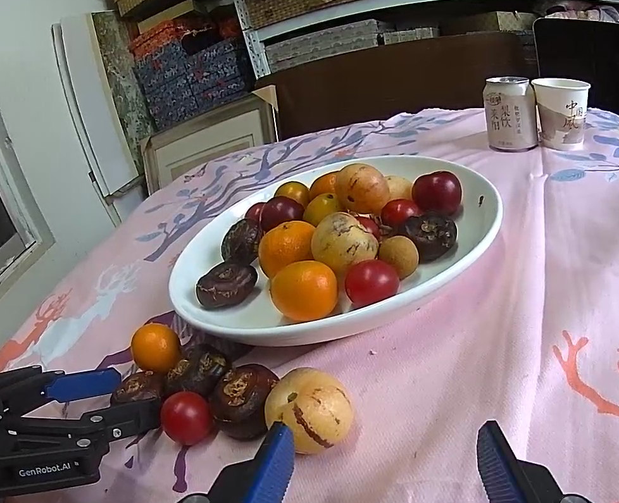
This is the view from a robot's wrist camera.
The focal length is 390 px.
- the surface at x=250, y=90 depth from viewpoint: 1.432 m.
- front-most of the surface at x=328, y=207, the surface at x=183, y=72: The surface at x=328, y=207.
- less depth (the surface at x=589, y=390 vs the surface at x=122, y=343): The surface at x=589, y=390.
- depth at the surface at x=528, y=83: 0.388 m.
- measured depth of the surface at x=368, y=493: 0.133 m.
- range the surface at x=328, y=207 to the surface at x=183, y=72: 1.504 m.
